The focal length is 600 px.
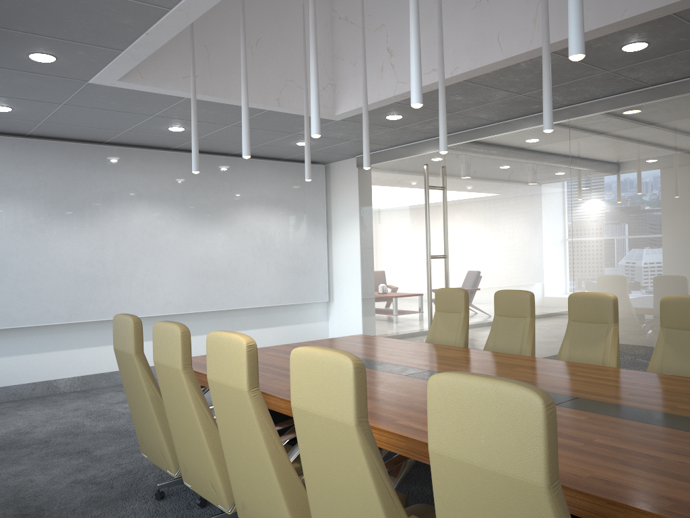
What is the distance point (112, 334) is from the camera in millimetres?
8697

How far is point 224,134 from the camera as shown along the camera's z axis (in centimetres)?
824

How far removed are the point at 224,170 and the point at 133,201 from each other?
5.17 ft

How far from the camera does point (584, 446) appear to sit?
2.68 metres

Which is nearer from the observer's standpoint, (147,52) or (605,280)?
(147,52)

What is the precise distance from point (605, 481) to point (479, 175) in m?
6.40

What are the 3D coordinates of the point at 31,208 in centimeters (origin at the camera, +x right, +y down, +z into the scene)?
(-414, -66, 788)

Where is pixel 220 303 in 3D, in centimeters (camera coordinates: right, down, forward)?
(-200, 71, 955)

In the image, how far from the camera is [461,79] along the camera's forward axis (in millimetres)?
5898

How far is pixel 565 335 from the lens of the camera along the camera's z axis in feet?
17.4

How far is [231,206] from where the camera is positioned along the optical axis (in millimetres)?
9695

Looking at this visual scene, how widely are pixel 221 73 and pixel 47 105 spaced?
195 cm

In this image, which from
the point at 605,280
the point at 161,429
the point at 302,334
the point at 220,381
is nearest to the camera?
the point at 220,381

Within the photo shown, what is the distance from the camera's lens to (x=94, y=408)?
7331 mm

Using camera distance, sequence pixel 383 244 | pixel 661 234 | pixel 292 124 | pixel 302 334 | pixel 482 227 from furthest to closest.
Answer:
pixel 302 334 > pixel 383 244 > pixel 482 227 > pixel 292 124 > pixel 661 234

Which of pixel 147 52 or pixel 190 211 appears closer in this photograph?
pixel 147 52

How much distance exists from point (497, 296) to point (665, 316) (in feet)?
5.24

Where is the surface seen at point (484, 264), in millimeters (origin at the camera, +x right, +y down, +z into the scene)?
(1921, 79, 8248)

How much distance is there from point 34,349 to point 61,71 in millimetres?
4281

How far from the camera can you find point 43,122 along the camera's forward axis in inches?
285

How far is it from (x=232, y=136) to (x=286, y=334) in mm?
3784

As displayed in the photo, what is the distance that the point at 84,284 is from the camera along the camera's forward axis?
8.27 metres

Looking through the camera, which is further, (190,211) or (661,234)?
(190,211)
